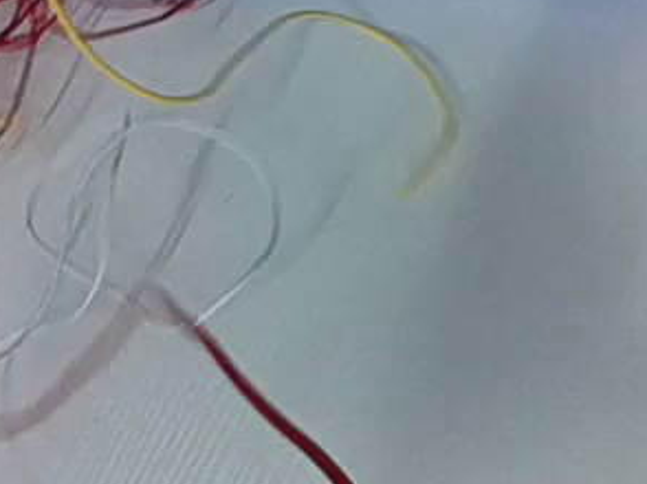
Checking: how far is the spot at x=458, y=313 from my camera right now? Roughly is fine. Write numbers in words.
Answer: nine inches
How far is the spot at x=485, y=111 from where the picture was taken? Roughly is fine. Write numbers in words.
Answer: ten inches
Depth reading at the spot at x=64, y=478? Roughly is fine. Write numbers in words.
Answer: ten inches
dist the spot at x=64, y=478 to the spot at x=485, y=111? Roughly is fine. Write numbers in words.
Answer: eight inches
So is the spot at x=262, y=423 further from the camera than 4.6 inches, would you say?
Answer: yep
